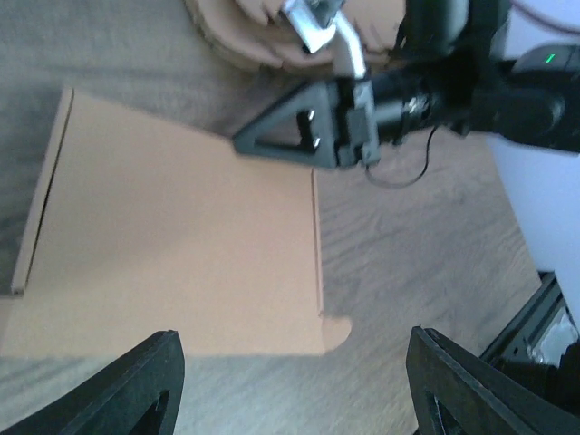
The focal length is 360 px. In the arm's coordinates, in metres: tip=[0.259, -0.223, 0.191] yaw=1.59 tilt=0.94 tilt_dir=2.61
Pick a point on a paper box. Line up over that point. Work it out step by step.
Paper box: at (159, 230)
Going straight down, the gripper lands at: (139, 344)
Offset right in the image ≈ -0.004 m
Offset up in the image ≈ 0.071 m
Image right, in the arm's axes = (cos(yaw), sin(yaw)) = (cos(1.59), sin(1.59)) = (-0.019, 1.000)
Image up, in the arm's axes = (-sin(yaw), cos(yaw)) = (-1.000, -0.019)
Move = offset right * image right + offset up * image up = -0.004 * (-0.019, 1.000) + 0.071 * (-1.000, -0.019) = (-0.071, -0.005) m
Target = tip + move = (0.259, -0.223) + (-0.071, -0.005) = (0.188, -0.228) m
Length of the move = sqrt((-0.071)^2 + (-0.005)^2) = 0.071 m
Already lined up (within 0.02 m)? 0.071 >= 0.02, so no
